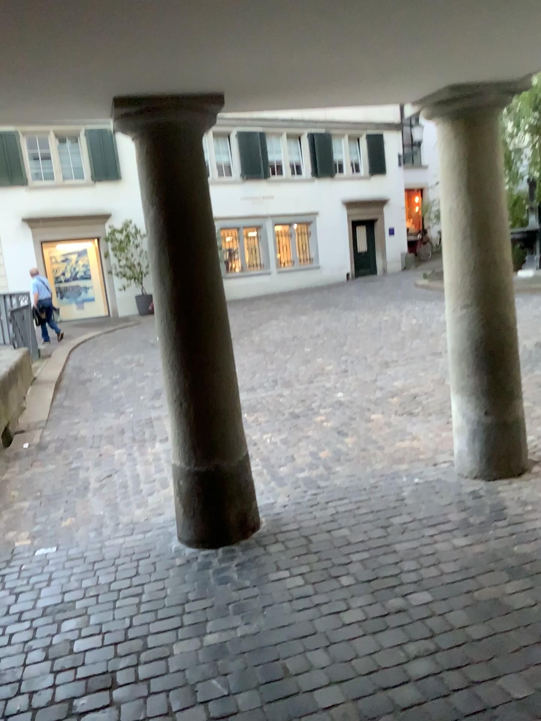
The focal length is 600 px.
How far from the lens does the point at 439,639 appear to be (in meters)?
2.07

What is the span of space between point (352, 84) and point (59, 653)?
280 centimetres

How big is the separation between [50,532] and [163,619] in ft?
4.41

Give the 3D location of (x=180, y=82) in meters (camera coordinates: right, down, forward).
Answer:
(-0.38, -1.17, 2.58)

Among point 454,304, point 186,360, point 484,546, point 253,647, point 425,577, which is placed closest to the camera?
point 253,647

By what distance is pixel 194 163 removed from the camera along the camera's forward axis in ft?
9.35

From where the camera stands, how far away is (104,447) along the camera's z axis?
4859 mm

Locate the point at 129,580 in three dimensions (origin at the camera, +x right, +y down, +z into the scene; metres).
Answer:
(-0.64, 1.05, 2.75)

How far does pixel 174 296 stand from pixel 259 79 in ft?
3.49

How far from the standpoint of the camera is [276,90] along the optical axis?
2.88 m

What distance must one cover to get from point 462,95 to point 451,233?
2.39ft

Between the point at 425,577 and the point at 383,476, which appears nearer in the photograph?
the point at 425,577

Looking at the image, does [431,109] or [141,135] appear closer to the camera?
[141,135]

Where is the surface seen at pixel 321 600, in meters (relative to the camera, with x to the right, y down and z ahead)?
(0.21, 0.99, 2.39)

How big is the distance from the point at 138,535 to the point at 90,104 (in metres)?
2.19

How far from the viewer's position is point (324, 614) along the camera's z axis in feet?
7.54

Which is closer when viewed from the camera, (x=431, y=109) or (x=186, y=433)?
(x=186, y=433)

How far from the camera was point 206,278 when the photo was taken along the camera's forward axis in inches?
114

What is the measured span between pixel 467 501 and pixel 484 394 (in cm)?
66

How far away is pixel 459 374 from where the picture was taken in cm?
351

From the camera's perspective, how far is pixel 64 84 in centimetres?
243

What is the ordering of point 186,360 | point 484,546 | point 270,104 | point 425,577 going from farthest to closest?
point 270,104 > point 186,360 > point 484,546 > point 425,577

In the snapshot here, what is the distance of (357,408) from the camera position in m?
4.93
